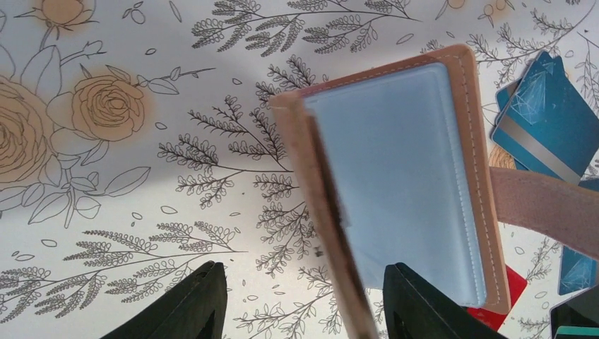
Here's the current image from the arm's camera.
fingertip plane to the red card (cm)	8.5
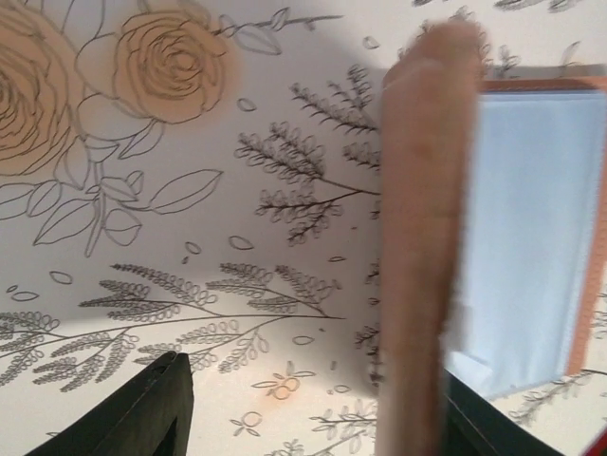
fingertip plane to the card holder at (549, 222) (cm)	4.7
